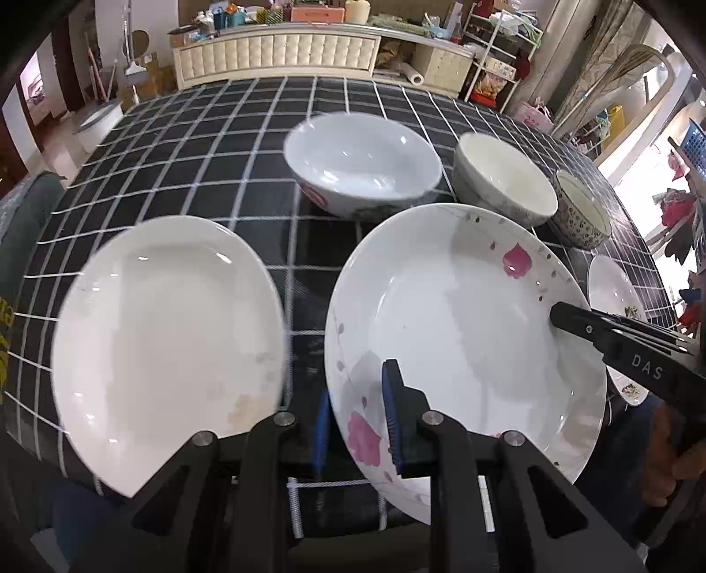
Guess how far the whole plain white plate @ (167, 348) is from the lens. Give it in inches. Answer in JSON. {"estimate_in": 5.4}
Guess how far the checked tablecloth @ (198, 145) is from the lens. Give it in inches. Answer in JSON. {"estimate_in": 9.2}
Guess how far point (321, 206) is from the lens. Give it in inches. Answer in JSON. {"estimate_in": 7.0}
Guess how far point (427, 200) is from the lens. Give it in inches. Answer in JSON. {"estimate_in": 9.4}
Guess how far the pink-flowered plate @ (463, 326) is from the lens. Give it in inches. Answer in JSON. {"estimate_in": 6.1}
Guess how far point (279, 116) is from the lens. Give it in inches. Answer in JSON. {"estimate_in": 10.8}
